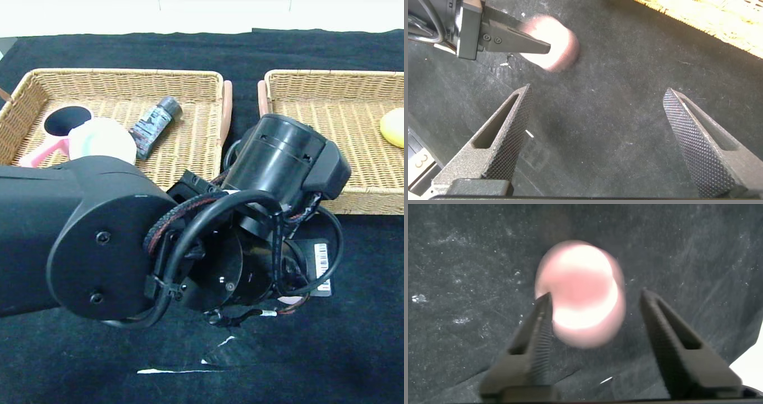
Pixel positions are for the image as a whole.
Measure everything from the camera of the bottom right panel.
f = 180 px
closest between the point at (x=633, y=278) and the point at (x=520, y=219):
the point at (x=520, y=219)
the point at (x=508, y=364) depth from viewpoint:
7.2 cm
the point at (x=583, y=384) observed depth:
21.8 cm
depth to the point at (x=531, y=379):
6.9 cm
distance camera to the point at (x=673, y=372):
7.6 cm
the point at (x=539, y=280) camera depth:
15.6 cm
